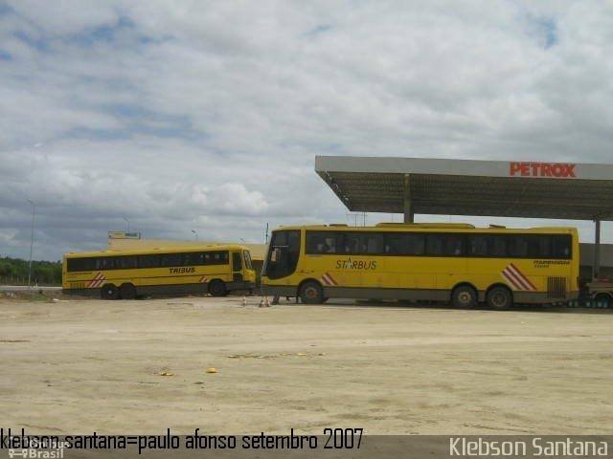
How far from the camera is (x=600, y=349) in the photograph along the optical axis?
1271cm

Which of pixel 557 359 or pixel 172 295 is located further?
pixel 172 295

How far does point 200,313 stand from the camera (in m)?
21.6

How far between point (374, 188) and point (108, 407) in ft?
86.2

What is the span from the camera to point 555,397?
7930mm

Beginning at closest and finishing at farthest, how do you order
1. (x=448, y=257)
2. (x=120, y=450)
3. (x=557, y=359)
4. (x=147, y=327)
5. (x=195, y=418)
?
1. (x=120, y=450)
2. (x=195, y=418)
3. (x=557, y=359)
4. (x=147, y=327)
5. (x=448, y=257)

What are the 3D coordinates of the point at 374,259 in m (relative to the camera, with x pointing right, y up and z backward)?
(2.56, -1.15, -25.30)

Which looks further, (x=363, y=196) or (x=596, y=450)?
(x=363, y=196)

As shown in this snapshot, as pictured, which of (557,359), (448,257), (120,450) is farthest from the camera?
(448,257)

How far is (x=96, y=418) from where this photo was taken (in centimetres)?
675

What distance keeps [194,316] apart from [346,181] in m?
12.2

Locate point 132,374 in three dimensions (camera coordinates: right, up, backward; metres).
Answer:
(-2.43, -2.03, -9.33)

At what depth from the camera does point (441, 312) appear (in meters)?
22.6

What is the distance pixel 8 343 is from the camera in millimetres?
12914

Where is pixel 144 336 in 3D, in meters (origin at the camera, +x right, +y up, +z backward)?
(-3.58, -2.36, -14.70)

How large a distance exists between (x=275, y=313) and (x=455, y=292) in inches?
286

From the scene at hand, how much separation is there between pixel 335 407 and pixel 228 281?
84.7ft

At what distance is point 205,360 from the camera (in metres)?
10.9

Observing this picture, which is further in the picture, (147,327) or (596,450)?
(147,327)

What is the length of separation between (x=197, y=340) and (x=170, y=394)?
19.5 ft

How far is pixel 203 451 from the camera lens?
575cm

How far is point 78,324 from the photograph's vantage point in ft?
59.0

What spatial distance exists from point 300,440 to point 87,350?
698 centimetres
